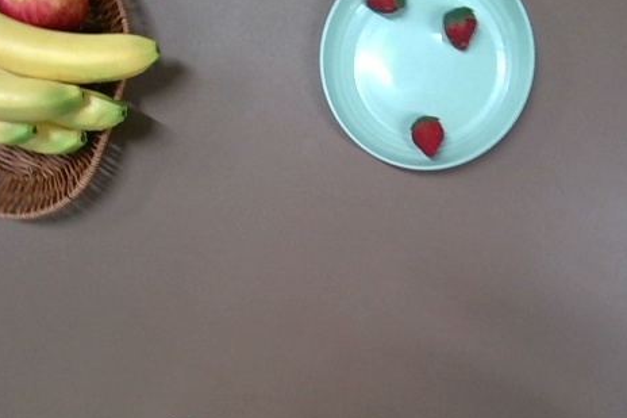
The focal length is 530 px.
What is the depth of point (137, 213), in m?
0.55
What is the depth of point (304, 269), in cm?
55.4
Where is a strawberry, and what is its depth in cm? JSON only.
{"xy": [458, 22], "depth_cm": 47.0}
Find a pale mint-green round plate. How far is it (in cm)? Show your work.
Location: (392, 69)
Edges: (320, 58), (534, 58)
Size in the image = 534 - 320 = 214 px
Actual size ≈ 19.8 cm
Depth = focal length × actual size / size in the image = 530 × 19.8 / 214 = 49.0 cm
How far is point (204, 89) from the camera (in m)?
0.52
